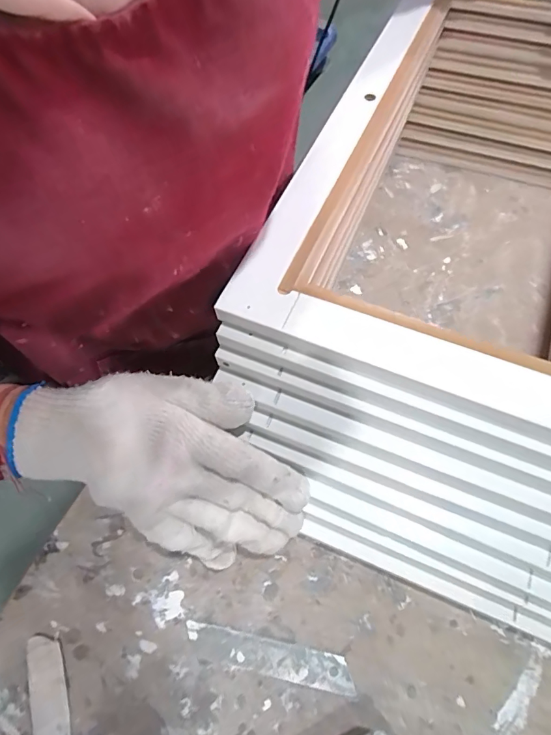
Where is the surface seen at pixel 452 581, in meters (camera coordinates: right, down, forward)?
(0.105, 0.127, 0.254)

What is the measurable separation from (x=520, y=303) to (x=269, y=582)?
11.64 inches

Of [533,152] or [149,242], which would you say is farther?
[533,152]

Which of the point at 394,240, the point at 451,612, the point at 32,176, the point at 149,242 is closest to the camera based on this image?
the point at 32,176

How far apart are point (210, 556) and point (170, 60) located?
0.842ft

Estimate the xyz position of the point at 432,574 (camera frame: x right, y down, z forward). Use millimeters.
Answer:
(94, 124, 258)

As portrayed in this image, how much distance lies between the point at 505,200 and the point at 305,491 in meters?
0.355

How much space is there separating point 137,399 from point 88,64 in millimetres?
158

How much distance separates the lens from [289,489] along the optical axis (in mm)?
247

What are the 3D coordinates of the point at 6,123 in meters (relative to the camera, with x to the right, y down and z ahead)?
(-0.081, -0.073, 0.129)

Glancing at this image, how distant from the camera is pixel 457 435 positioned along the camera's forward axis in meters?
0.223

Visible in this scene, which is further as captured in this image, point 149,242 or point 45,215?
point 149,242

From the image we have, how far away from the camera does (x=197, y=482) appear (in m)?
0.242

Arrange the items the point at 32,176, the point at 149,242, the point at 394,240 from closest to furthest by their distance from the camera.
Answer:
the point at 32,176 < the point at 149,242 < the point at 394,240

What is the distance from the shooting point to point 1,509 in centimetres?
106.7

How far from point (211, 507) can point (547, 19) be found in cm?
49.0

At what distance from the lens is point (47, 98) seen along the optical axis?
129 mm

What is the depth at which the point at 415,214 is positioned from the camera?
41.2 cm

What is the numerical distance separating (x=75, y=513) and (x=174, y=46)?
11.06 inches

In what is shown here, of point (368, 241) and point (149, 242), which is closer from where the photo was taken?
point (149, 242)

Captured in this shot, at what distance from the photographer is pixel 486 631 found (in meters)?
0.257

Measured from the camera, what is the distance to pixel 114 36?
0.411 ft

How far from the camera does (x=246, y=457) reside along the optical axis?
243 millimetres
